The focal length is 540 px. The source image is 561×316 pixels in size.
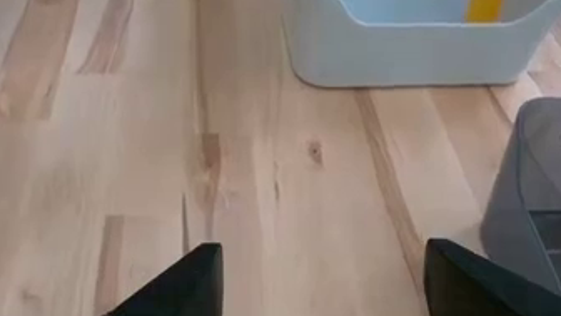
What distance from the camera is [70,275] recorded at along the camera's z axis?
27.6 cm

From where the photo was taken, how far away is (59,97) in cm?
36.9

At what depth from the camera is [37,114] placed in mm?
356

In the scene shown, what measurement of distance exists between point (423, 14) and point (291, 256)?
27.2 centimetres

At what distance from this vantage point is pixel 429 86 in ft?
1.293

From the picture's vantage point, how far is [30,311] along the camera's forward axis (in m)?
0.261

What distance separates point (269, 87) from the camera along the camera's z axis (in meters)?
0.388

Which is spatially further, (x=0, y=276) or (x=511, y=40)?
(x=511, y=40)

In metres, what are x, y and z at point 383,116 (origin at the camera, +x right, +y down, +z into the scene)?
(0.070, -0.028, 0.373)

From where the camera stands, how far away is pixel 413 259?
11.56 inches

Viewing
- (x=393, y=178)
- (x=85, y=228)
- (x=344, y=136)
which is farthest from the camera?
(x=344, y=136)

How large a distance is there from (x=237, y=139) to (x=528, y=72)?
0.763 feet

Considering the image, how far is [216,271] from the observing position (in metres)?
0.094

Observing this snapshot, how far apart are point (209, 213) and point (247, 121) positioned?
0.079 m

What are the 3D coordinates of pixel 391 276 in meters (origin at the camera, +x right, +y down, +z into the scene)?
(0.059, 0.063, 0.285)

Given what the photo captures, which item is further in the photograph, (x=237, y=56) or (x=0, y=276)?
(x=237, y=56)

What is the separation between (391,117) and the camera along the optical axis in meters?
0.372

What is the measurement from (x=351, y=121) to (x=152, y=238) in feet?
0.503

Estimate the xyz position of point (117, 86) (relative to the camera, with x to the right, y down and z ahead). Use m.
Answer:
(-0.113, -0.050, 0.381)

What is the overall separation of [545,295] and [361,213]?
235mm

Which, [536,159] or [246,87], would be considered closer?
[536,159]

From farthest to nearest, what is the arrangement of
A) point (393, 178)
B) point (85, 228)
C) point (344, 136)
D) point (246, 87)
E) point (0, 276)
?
point (246, 87) → point (344, 136) → point (393, 178) → point (85, 228) → point (0, 276)

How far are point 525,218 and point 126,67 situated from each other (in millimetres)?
282
